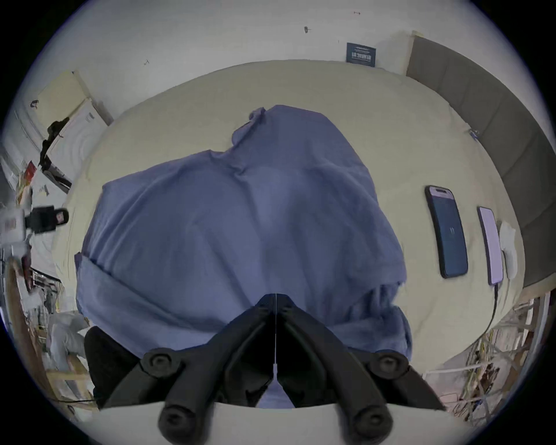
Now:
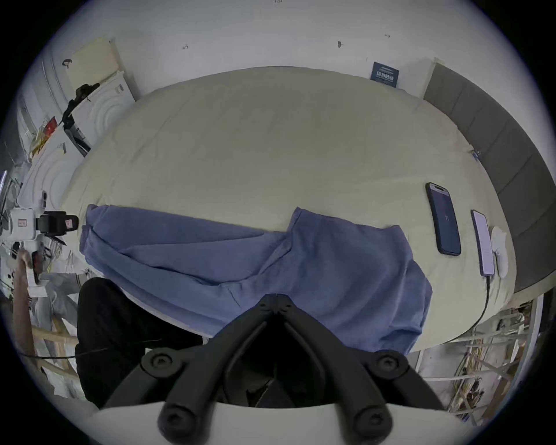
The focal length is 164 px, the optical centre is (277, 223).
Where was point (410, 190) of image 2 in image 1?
[407, 203]
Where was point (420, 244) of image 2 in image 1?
[419, 276]
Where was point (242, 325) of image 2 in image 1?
on the gripper
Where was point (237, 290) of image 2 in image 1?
hidden
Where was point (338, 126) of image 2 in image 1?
[308, 128]
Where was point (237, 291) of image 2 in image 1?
hidden
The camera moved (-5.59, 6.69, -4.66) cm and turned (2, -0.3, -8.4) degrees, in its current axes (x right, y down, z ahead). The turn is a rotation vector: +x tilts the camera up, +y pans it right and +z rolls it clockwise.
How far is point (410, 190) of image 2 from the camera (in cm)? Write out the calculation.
In image 1: (407, 203)
Lens distortion: too large to triangulate
Depth: about 23.9 cm
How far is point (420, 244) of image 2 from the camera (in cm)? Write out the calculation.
In image 1: (419, 276)
Lens distortion: too large to triangulate
Depth: about 19.8 cm
